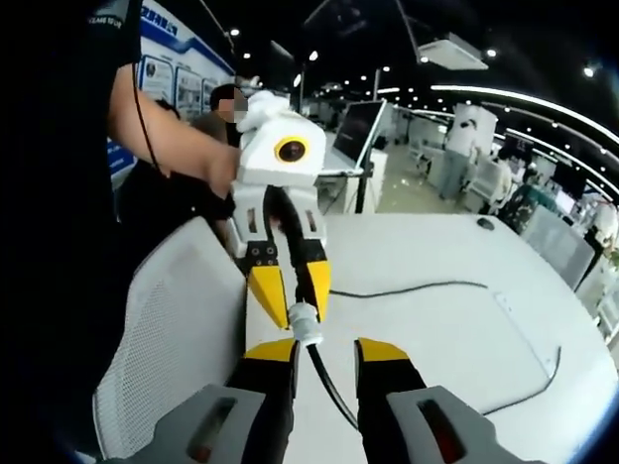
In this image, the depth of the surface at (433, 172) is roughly 3.449 m.
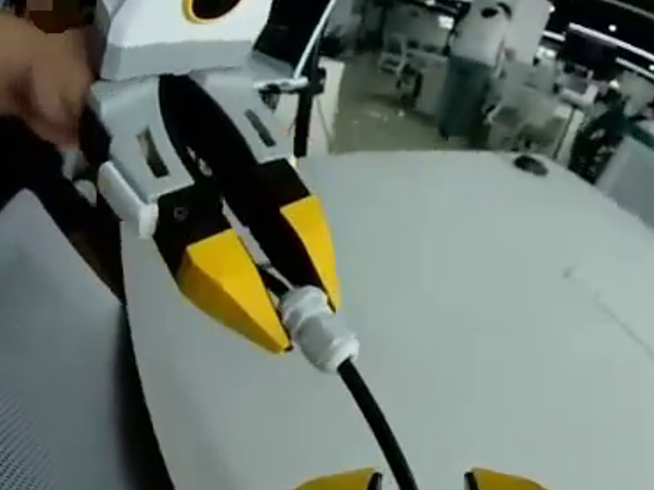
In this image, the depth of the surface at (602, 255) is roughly 0.572 m.
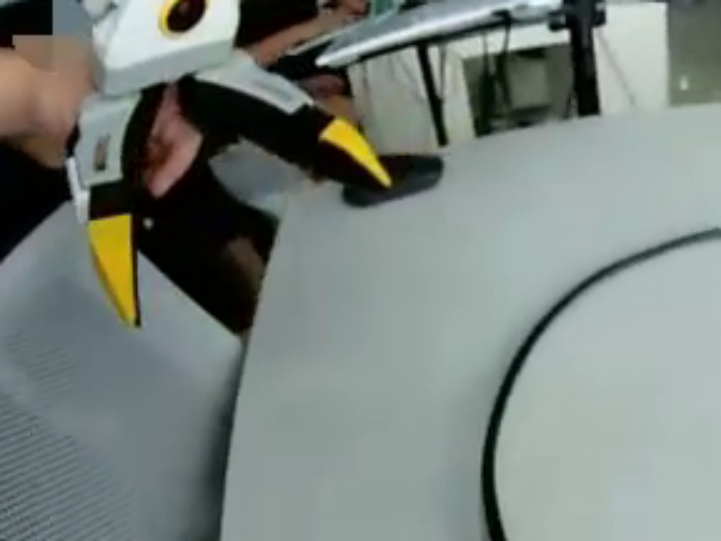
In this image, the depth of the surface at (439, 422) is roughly 0.253 m.
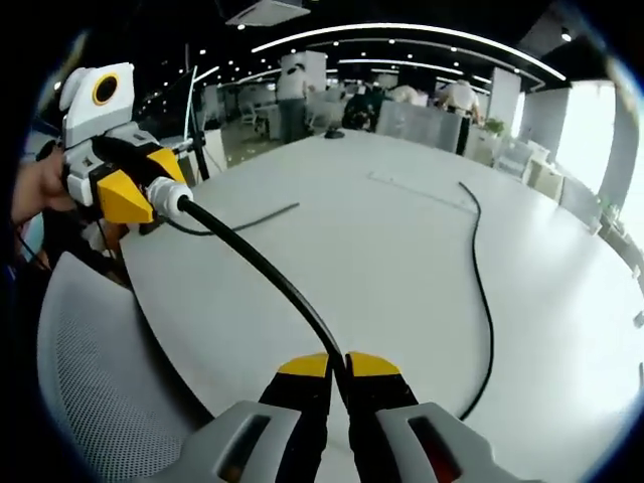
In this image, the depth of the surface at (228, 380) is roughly 0.176 m.
